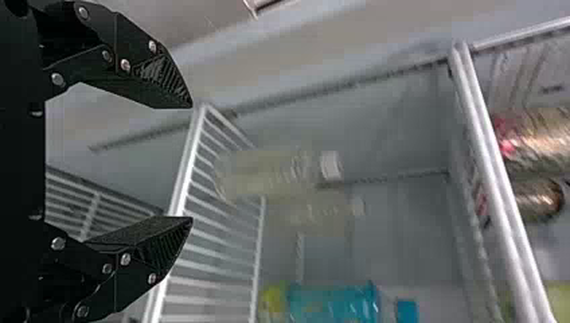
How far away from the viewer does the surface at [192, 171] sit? The depth is 33.0 cm.
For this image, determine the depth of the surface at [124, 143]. It's about 48.2 cm away.
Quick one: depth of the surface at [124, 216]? Depth: 72.5 cm.
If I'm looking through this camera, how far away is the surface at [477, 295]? Maybe 41.1 cm.
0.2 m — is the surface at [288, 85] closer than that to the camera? No
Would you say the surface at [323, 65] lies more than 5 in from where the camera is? Yes
